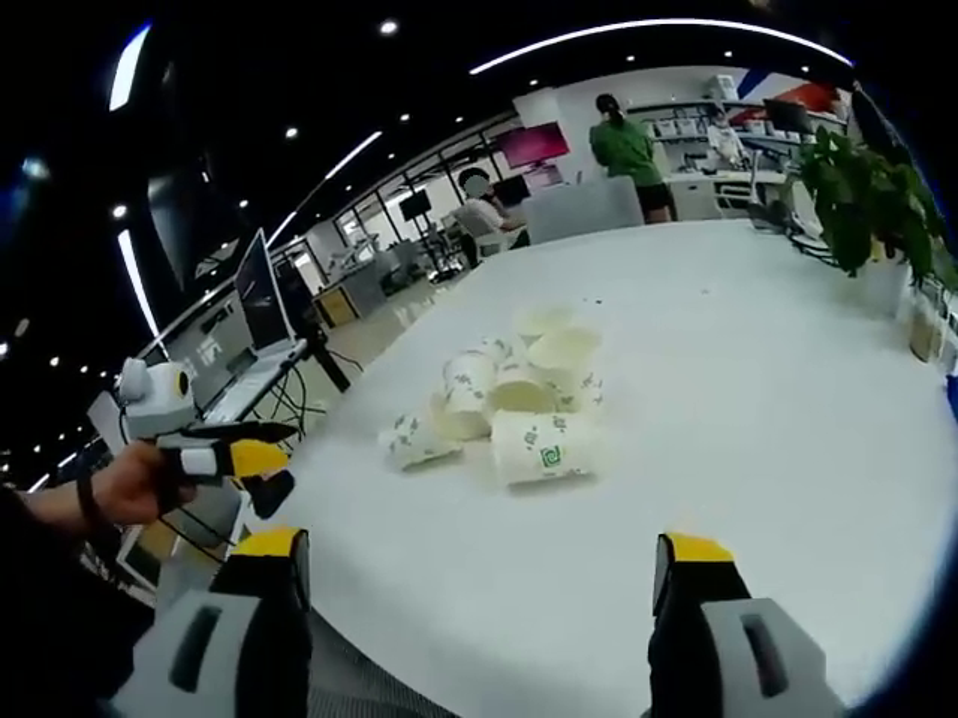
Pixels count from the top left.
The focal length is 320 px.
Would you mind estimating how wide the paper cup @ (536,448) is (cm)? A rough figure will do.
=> Close to 6 centimetres.
